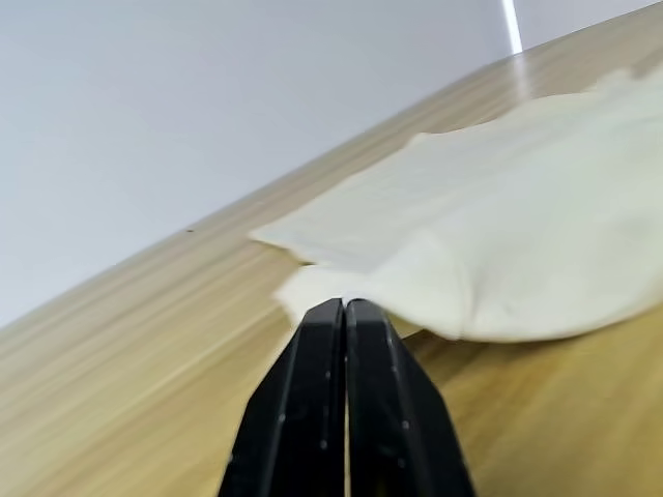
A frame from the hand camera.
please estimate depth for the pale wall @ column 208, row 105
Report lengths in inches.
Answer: 20.6 inches.
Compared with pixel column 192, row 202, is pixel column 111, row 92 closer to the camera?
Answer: Yes.
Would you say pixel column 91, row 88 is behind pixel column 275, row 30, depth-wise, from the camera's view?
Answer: No.
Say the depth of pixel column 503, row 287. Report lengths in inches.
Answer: 5.4 inches.
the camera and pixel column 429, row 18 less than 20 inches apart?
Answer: No.
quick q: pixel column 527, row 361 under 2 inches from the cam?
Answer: No.
